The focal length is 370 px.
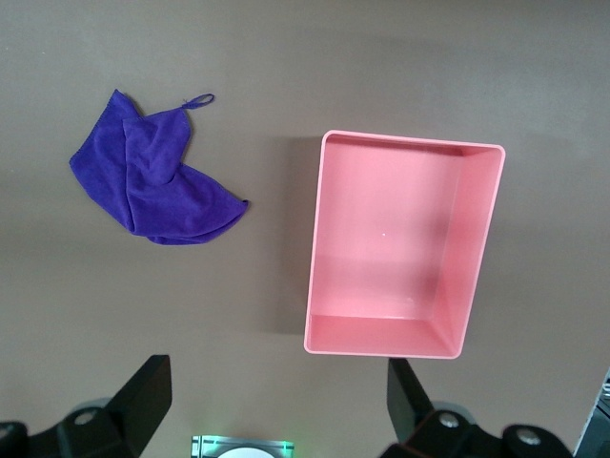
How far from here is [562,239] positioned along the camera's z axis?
2.027 feet

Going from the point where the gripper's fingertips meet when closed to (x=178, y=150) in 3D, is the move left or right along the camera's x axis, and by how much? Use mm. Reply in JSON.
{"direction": "left", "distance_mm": 179}

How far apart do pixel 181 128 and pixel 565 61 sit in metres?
0.573

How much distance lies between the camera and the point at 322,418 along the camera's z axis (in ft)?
2.303

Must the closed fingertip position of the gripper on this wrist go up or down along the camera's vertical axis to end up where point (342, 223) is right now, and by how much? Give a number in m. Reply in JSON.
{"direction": "up", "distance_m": 0.071}

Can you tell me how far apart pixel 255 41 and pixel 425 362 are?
604 millimetres

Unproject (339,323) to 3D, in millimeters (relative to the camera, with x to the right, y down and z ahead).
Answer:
(54, 156, 616)

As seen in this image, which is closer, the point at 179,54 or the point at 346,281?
the point at 179,54

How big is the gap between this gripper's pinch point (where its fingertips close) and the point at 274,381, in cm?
55.5

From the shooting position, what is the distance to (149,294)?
2.010 feet

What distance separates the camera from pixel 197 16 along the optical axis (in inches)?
19.71

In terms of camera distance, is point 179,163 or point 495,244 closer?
point 179,163

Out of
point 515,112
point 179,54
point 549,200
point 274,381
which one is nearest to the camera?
point 179,54

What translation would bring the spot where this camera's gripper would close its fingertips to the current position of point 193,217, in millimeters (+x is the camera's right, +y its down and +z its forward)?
(-163, -80, 400)

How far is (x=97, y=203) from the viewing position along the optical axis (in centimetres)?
55.4

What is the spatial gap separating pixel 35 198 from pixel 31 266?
0.114 m

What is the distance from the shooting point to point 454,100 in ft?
1.795

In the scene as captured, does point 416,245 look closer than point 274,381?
Yes

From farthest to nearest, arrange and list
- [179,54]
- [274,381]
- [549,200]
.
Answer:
[274,381], [549,200], [179,54]

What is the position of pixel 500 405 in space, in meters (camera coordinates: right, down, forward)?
(0.377, 0.340, 0.712)

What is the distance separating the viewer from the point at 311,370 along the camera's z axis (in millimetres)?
669

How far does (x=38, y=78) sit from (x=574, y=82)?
0.778 meters

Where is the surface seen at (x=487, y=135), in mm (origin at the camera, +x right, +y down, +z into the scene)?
(277, -147, 564)

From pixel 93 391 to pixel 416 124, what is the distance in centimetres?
71.9

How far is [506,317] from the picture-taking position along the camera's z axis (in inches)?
25.81

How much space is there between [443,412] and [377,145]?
491 millimetres

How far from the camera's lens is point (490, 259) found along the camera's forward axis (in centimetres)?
62.2
